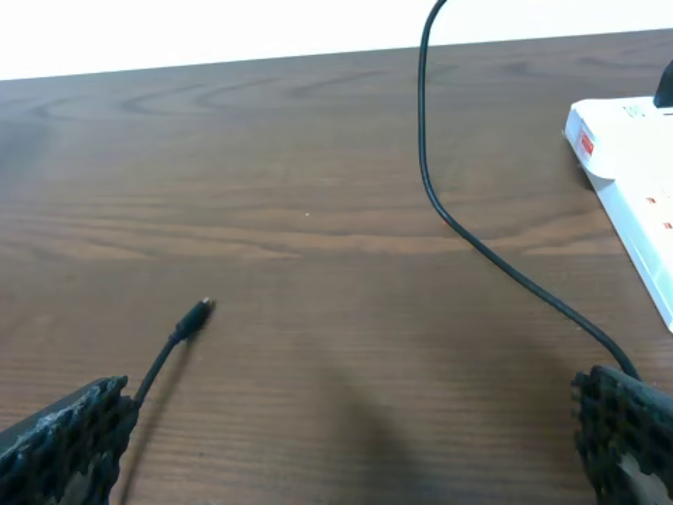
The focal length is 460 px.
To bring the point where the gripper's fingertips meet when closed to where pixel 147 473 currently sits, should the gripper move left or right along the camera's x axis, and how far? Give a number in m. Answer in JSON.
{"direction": "left", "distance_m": 0.086}

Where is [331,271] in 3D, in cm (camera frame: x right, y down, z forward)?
(-0.3, 1.2, 28.3)

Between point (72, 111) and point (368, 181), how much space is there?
14.92 inches

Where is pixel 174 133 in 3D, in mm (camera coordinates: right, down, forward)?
(-157, -115, 443)

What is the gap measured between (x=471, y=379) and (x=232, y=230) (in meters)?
0.19

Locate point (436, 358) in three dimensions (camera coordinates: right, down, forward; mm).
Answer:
(51, 53, 228)

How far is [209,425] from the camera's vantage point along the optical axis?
0.22 m

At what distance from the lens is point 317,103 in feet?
1.48

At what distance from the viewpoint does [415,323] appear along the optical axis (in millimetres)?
246

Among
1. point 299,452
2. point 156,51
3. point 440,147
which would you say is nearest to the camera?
point 299,452

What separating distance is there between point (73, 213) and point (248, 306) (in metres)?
0.20

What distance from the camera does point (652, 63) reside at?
419 mm

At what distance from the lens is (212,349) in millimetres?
251

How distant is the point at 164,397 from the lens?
0.23 metres

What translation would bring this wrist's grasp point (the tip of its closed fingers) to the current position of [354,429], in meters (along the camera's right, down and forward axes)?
(0.007, 0.047, 0.113)

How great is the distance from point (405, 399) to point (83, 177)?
1.142ft

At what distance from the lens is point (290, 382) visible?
230 millimetres

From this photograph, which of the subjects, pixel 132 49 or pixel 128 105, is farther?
pixel 132 49

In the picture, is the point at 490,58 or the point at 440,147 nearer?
the point at 440,147

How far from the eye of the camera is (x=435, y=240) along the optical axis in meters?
0.29

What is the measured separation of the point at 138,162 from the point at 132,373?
233mm

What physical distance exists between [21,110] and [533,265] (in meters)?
0.58

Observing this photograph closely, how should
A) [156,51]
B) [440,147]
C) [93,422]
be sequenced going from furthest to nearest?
1. [156,51]
2. [440,147]
3. [93,422]

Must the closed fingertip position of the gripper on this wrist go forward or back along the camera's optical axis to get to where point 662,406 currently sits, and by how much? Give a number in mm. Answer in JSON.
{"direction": "back", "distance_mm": 23}

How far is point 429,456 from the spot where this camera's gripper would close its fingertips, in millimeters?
119

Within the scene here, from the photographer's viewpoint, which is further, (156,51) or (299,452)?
(156,51)

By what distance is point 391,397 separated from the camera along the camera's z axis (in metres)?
0.22
